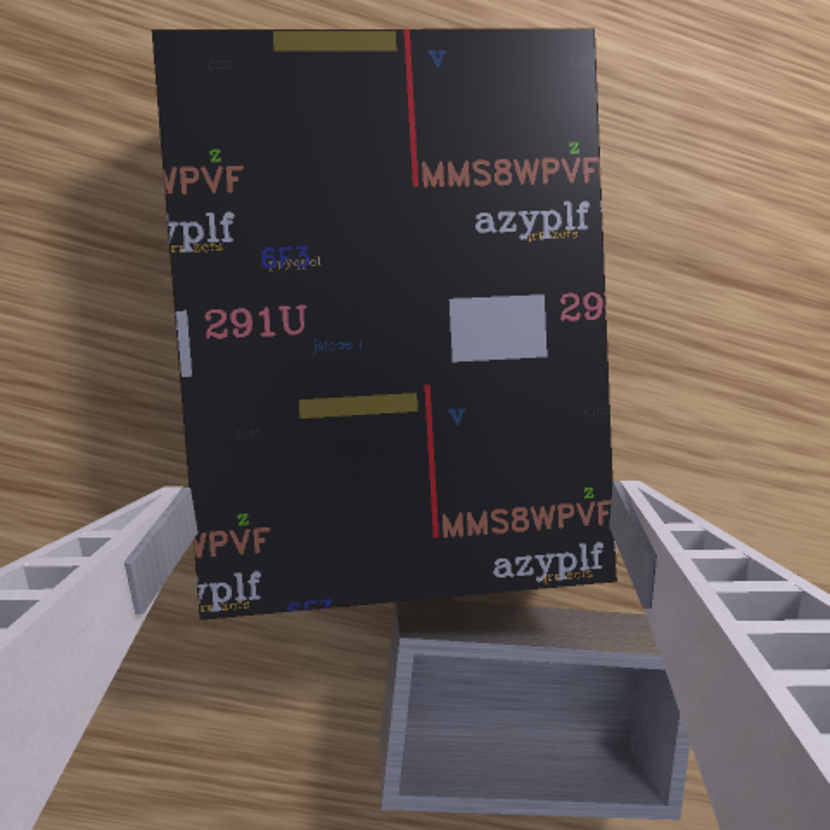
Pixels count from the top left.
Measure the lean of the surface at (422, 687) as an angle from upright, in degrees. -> 90
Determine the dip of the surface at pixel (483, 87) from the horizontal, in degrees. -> 0
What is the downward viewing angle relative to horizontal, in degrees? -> 85
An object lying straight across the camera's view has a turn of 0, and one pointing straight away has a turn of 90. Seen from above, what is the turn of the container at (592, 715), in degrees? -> 6
